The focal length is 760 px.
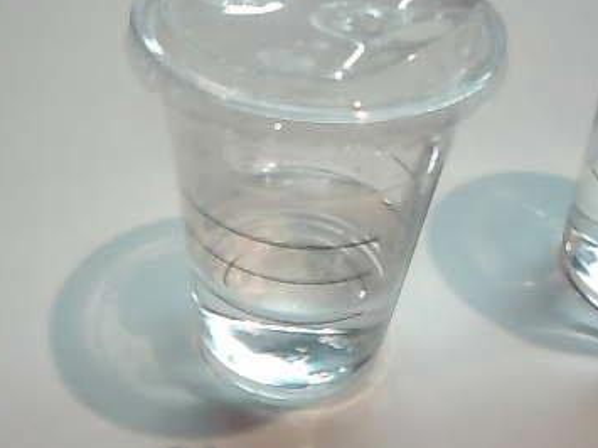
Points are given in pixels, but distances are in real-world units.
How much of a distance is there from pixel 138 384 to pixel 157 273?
0.167 ft

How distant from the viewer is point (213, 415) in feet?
0.813

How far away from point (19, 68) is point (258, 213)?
260 mm

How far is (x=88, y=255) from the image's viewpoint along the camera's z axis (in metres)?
0.297

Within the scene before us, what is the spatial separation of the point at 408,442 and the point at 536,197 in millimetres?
144

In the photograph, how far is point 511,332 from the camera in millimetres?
283

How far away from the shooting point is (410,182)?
0.194 meters

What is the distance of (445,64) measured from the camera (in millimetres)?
186

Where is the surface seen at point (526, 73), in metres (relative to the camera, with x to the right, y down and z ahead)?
(0.126, -0.084, 0.426)

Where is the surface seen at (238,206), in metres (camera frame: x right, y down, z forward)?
(-0.015, -0.004, 0.193)

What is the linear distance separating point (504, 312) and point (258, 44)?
0.156m

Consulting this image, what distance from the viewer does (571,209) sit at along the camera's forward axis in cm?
29.9

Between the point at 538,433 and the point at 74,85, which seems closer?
the point at 538,433

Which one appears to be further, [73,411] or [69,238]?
[69,238]

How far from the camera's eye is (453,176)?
0.351 meters

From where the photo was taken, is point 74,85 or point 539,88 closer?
point 74,85

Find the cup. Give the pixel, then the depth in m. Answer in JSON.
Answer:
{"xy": [312, 165], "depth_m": 0.177}

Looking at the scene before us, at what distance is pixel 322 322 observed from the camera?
0.738 ft
